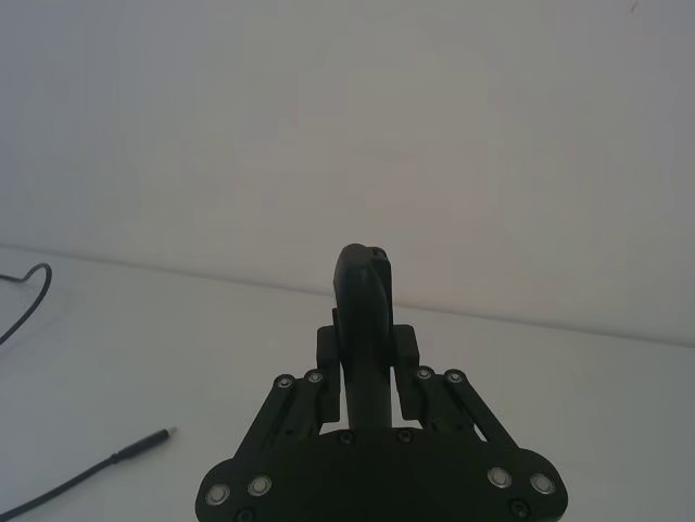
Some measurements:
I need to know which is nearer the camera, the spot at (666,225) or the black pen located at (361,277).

The black pen located at (361,277)

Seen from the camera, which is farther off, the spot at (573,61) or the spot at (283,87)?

The spot at (283,87)

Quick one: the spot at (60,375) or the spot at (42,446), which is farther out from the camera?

The spot at (60,375)

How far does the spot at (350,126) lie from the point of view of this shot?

Approx. 44.6 centimetres

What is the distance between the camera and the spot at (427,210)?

Approx. 46.5 centimetres

